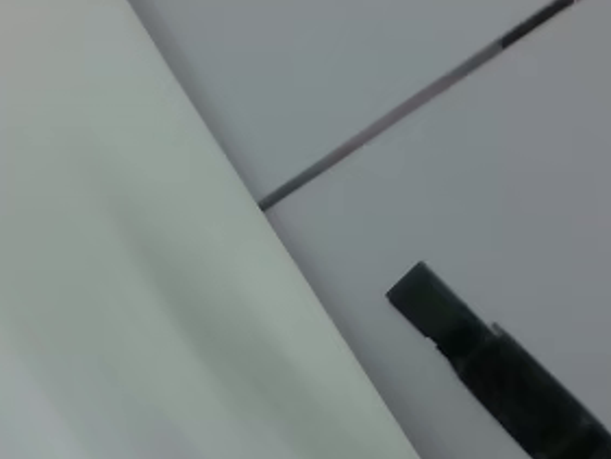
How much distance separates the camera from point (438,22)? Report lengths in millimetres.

Somewhere near 706 millimetres.

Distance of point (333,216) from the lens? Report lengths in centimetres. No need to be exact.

76 centimetres from the camera.

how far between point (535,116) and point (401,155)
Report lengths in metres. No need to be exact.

Looks like 0.07 metres.

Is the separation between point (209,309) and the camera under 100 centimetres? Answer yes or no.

Yes

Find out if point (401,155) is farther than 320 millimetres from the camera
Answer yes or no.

Yes

